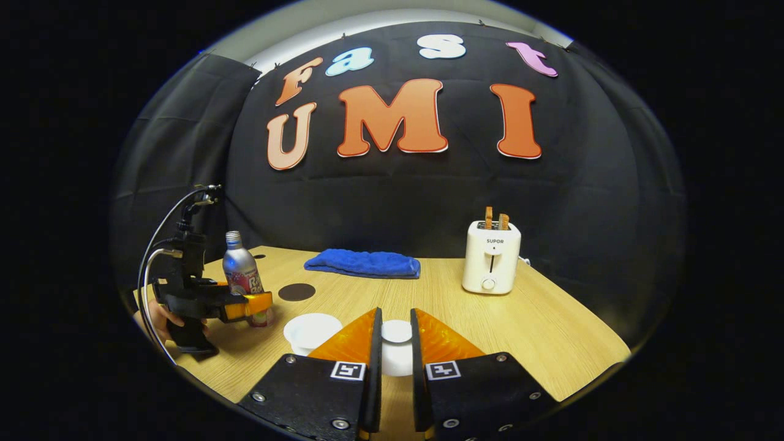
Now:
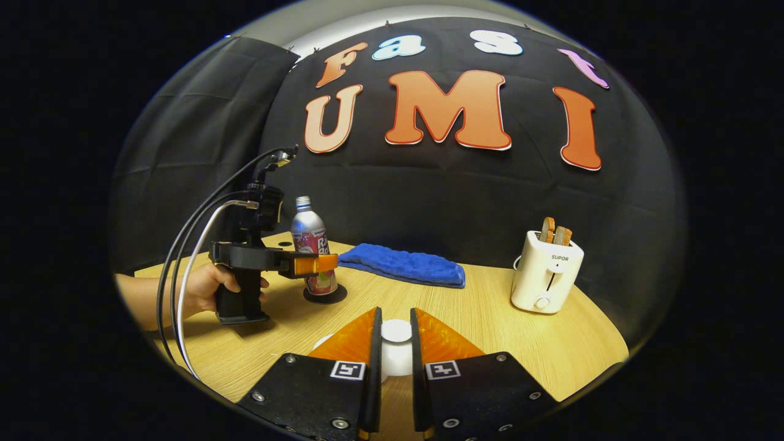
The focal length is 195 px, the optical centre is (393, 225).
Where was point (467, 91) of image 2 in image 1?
[407, 101]
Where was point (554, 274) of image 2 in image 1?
[493, 256]
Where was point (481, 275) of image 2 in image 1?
[436, 266]
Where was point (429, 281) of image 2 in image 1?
[386, 275]
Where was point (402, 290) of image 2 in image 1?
[363, 284]
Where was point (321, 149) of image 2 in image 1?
[283, 166]
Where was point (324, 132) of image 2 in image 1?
[285, 150]
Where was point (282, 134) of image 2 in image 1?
[247, 154]
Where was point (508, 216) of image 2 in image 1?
[454, 210]
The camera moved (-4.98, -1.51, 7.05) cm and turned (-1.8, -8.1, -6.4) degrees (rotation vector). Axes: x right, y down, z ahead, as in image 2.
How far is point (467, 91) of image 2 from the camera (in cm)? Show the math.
In image 1: (407, 101)
Lens distortion: too large to triangulate
Depth by eye ≈ 42.1 cm
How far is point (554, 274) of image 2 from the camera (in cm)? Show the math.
In image 1: (493, 256)
Lens distortion: too large to triangulate
Depth by eye ≈ 25.7 cm
